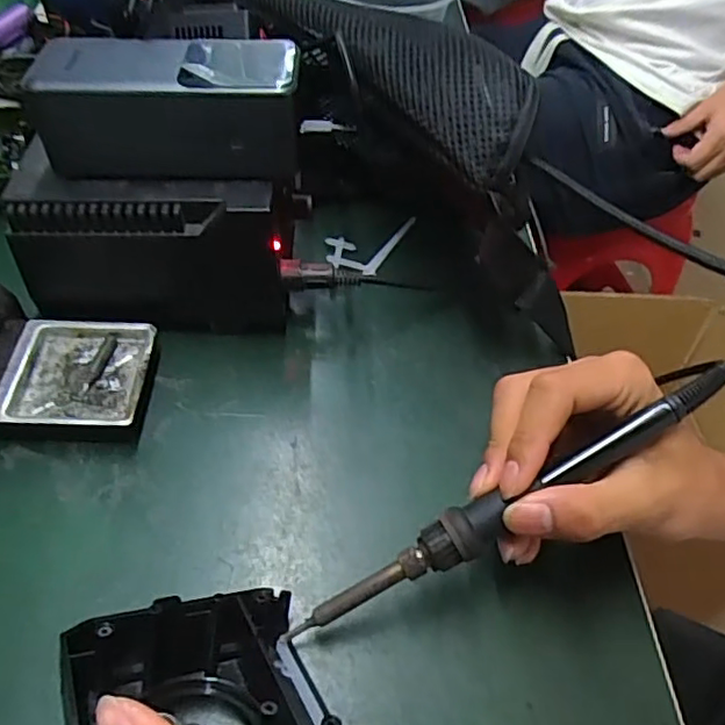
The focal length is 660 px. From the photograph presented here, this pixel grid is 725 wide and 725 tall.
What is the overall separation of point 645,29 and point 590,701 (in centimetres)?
81.3

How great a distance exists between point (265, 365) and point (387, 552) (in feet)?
0.436

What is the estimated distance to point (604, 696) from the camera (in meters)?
0.274

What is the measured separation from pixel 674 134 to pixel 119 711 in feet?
2.887

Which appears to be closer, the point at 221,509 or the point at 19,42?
the point at 221,509

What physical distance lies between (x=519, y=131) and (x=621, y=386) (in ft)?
0.440

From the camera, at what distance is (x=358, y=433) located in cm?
35.8

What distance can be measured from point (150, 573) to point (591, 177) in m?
0.765

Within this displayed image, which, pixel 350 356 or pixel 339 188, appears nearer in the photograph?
pixel 350 356

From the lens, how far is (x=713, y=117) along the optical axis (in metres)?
0.786

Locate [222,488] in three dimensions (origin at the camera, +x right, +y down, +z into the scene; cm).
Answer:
(-7.0, 6.3, 33.0)

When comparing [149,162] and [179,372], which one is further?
[179,372]

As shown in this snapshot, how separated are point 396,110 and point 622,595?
26.8cm

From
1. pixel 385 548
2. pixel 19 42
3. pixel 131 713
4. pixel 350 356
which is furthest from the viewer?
pixel 19 42

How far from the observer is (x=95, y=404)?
0.346 metres

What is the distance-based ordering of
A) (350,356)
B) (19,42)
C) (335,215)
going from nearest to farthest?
1. (350,356)
2. (335,215)
3. (19,42)

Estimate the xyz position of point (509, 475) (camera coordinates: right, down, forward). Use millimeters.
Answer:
(60, 46, 268)

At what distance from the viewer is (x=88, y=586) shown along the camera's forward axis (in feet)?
0.966

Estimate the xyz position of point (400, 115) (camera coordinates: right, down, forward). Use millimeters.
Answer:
(20, -133, 355)

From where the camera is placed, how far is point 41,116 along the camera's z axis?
0.321 m

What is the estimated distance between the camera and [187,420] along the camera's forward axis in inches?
14.07

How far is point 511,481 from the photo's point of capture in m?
0.267

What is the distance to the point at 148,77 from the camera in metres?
0.312
